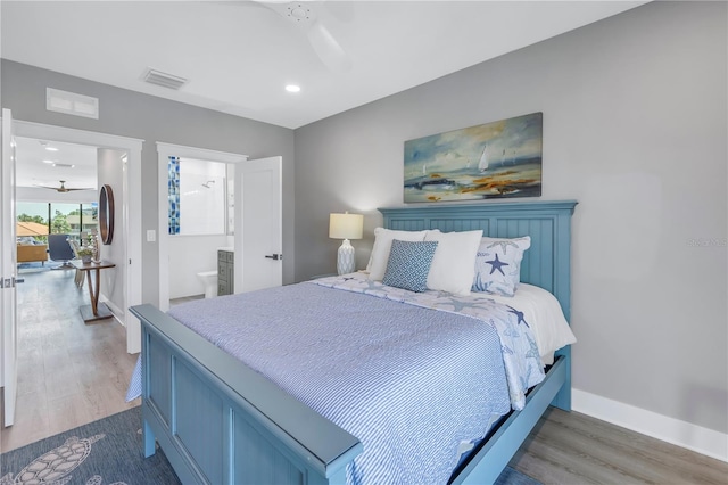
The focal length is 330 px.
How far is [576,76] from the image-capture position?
2.27 meters

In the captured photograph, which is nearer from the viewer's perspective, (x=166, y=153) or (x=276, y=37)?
(x=276, y=37)

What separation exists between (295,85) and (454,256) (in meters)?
2.21

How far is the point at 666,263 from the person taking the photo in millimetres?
1970

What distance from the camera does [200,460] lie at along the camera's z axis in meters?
1.34

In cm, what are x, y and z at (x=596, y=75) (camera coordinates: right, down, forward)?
(153, -109, 219)

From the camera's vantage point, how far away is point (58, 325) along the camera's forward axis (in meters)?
4.11

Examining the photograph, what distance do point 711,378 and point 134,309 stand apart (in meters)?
3.26

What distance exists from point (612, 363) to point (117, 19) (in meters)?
3.90

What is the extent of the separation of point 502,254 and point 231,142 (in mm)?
3288

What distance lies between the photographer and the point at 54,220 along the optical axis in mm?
10586

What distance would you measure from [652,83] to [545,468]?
229cm

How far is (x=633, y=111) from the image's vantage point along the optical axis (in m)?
2.06

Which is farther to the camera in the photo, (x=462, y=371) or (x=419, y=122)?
(x=419, y=122)

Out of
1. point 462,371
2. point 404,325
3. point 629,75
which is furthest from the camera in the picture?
point 629,75

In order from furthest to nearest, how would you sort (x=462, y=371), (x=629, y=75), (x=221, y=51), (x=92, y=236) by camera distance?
(x=92, y=236) → (x=221, y=51) → (x=629, y=75) → (x=462, y=371)

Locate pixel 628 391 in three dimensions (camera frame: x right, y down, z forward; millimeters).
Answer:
(1681, 943, 2117)

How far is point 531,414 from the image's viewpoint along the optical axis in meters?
1.75

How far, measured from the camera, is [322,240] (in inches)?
165

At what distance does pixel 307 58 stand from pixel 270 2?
1.15 m

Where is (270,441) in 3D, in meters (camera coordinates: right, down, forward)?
(-0.25, 0.54, 0.90)

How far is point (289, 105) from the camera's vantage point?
12.0 feet

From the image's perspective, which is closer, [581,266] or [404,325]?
[404,325]
